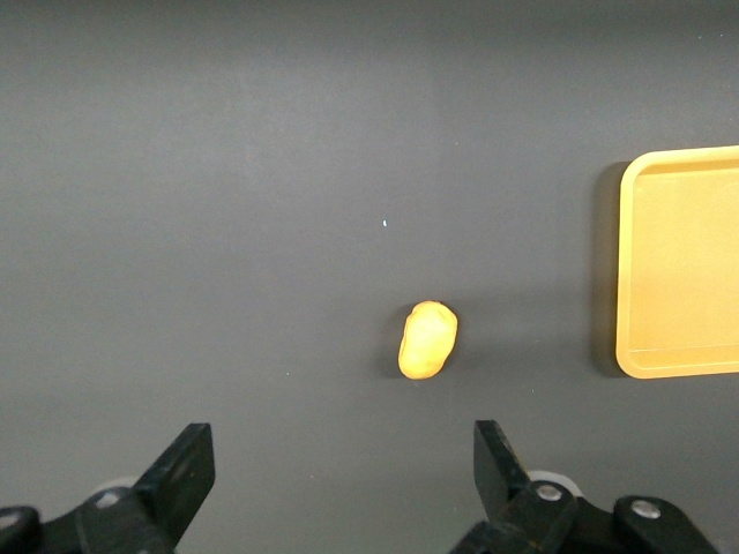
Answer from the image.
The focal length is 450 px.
<question>Along the viewing direction, how far away is the point at (270, 438)? Use metres.</question>
<answer>0.572m</answer>
<question>What's the depth of the point at (105, 122) in this frame? Use metres.</question>
<answer>0.503m</answer>
<question>Guess how far the point at (356, 313) is from the lens. Use metres.</question>
<answer>0.544m</answer>
<question>If you measured straight from the point at (428, 439) to the point at (105, 122) with a ruler, what would you get? Use metres.</question>
<answer>0.540m</answer>
<question>I need to know if the point at (9, 181) is closer than 0.23m to the camera. Return a boolean.</question>
<answer>false</answer>
<question>Depth to the point at (253, 110), please. Use metres.</question>
<answer>0.502m</answer>
<question>Tell me how far into the scene the point at (636, 488) sits, measured from the camera. Use metres.</question>
<answer>0.587m</answer>
